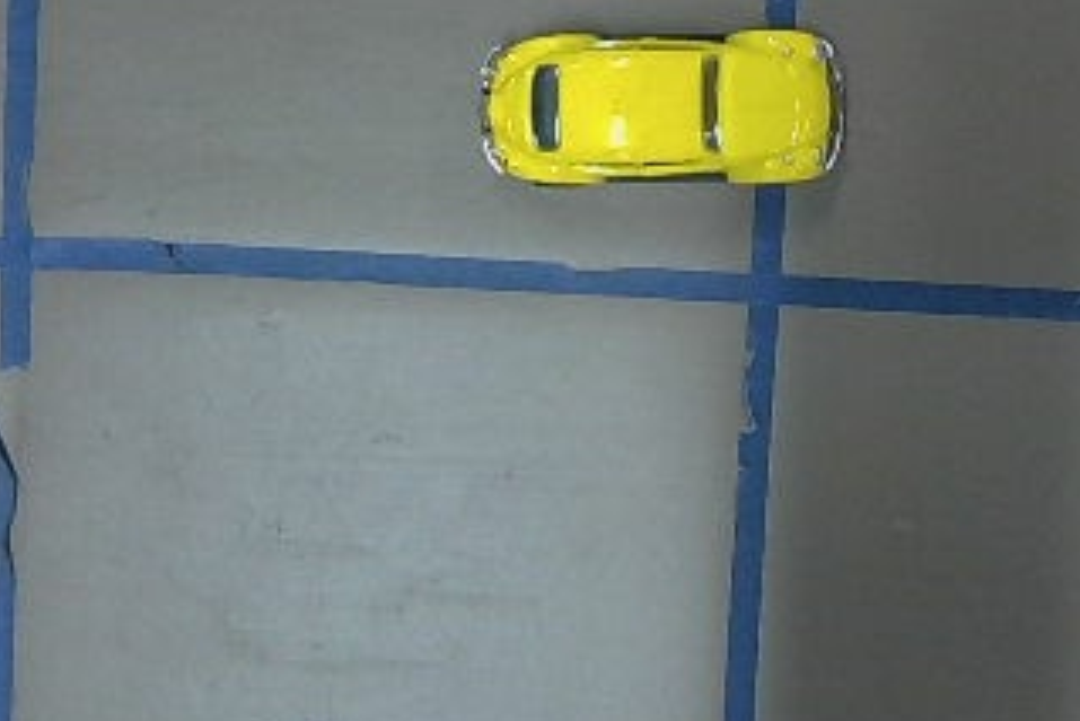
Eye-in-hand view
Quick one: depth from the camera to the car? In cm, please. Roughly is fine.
47 cm

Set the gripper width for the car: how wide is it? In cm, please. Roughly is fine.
4 cm

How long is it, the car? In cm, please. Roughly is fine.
11 cm

